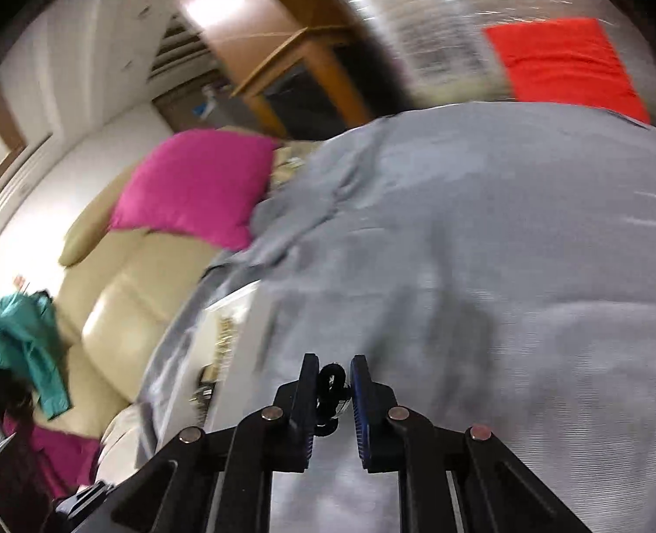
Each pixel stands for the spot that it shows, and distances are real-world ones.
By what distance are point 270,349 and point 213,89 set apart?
14.898 feet

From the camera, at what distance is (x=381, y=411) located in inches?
3.12

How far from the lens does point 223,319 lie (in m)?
0.364

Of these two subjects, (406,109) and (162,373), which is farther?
(406,109)

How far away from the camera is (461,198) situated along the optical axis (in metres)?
0.336

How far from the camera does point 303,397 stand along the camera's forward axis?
3.38 inches

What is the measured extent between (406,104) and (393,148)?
52.7 cm

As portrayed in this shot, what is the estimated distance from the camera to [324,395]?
104 millimetres

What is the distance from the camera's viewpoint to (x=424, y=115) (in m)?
0.486

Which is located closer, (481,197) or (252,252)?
(481,197)

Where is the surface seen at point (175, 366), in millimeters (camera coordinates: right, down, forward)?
(-295, 184, 430)

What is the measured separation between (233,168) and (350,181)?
0.283m

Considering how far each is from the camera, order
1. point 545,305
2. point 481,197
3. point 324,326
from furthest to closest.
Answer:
1. point 481,197
2. point 324,326
3. point 545,305

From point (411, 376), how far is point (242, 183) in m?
0.551

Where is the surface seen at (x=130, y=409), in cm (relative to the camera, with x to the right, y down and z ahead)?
(-54.6, 37.2, 50.7)

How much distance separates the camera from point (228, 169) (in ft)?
1.903

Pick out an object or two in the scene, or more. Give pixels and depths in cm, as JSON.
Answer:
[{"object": "tray", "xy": [238, 332], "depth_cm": 29.2}, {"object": "cloth", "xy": [501, 245], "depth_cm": 23.6}]

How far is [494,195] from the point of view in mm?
302
